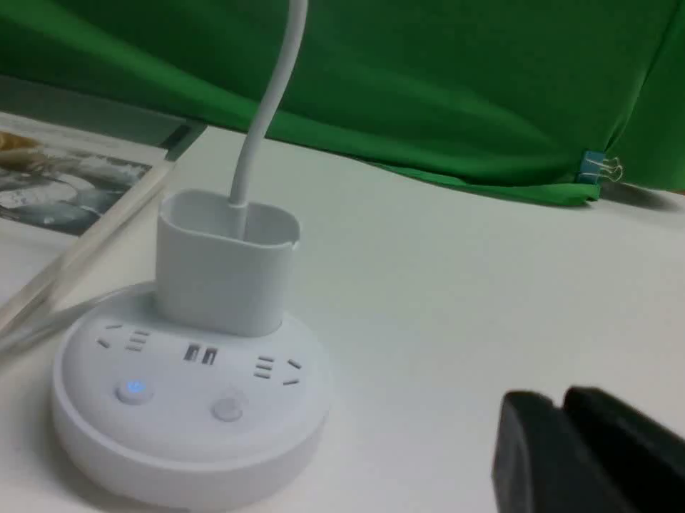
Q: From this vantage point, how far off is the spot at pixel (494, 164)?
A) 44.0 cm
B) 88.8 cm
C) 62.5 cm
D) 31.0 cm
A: C
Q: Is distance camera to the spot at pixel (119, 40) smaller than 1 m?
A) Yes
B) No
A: A
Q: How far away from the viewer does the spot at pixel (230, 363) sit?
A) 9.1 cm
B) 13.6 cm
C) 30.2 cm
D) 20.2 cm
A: C
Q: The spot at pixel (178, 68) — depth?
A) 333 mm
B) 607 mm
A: B
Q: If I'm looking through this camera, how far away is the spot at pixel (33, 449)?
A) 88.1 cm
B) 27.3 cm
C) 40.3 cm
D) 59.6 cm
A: B
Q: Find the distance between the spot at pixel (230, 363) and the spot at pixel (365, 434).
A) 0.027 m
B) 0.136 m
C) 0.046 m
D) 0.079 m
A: D
